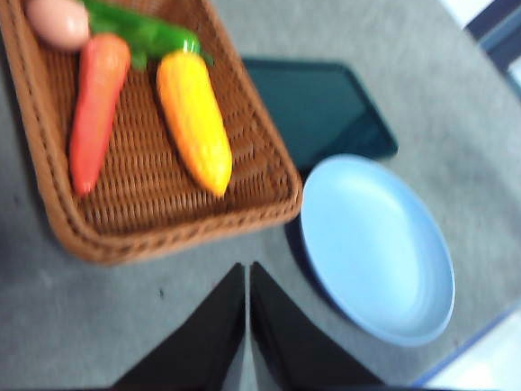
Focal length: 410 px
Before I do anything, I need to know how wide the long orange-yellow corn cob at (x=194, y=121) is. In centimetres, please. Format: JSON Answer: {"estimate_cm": 4.8}
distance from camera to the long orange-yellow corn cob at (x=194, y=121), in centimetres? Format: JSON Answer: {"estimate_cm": 35.0}
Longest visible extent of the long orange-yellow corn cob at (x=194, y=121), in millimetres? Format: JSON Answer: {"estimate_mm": 141}
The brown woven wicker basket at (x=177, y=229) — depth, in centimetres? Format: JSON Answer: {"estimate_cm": 27.7}
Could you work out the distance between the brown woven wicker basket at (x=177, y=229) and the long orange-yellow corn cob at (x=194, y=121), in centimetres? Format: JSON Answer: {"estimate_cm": 11.1}
